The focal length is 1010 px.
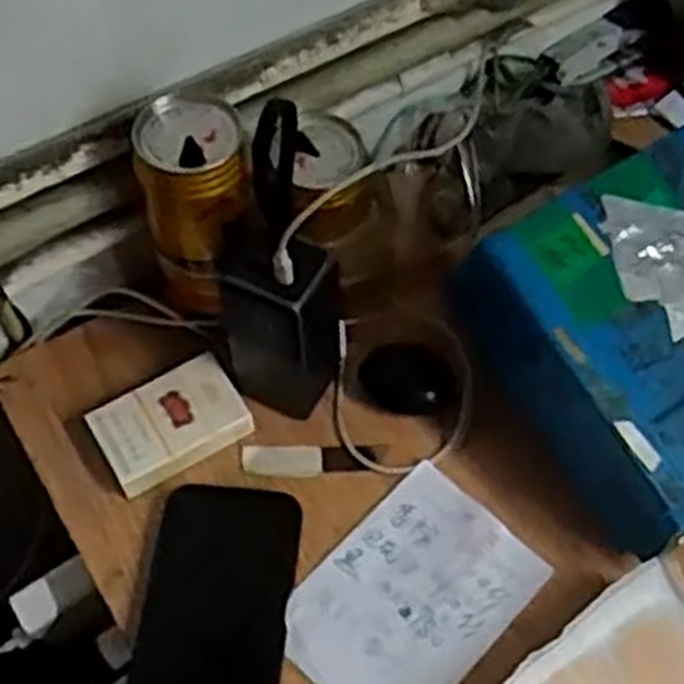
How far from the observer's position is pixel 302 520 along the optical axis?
24.14 inches

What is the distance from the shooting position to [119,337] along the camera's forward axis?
67.5 cm

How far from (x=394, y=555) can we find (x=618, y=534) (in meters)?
0.13

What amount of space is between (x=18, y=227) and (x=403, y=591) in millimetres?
311

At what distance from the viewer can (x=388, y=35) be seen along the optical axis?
2.143 ft

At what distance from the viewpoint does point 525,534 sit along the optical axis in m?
0.61

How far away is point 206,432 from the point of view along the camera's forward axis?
0.63 m

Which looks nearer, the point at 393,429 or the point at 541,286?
the point at 541,286

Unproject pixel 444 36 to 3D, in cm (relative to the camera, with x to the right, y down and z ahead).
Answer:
(6.9, -20.6, 67.7)

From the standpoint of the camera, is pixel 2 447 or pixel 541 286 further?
pixel 2 447

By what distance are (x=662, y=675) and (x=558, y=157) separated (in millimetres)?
375

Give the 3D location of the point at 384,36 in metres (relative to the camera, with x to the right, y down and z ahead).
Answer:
(0.027, -0.198, 0.652)

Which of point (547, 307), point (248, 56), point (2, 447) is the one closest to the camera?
point (547, 307)

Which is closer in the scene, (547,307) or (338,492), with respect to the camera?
(547,307)

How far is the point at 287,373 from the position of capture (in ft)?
2.18

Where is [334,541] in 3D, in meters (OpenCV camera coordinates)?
(-0.004, 0.121, 0.610)

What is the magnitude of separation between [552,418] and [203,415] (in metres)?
0.21

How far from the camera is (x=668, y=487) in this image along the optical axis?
0.53 m

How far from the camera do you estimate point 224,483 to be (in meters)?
0.64

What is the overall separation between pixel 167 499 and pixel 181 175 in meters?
0.20

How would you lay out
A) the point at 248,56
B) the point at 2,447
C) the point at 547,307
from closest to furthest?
the point at 547,307
the point at 248,56
the point at 2,447

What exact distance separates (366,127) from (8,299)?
0.943 feet

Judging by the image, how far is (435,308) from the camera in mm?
706
